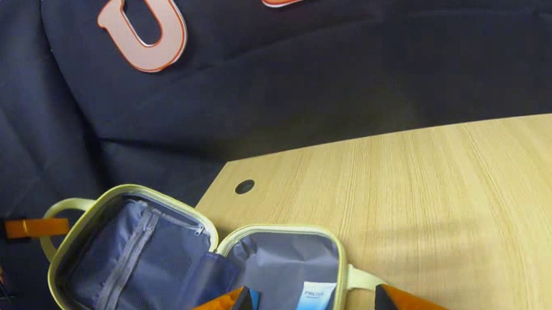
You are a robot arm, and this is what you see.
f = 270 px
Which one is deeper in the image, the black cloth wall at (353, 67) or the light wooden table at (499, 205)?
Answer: black cloth wall
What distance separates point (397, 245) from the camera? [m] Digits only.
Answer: 0.332
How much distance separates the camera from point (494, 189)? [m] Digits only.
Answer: 0.313
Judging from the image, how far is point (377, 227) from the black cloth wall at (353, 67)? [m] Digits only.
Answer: 0.330
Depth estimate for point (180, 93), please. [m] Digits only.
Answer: 0.596
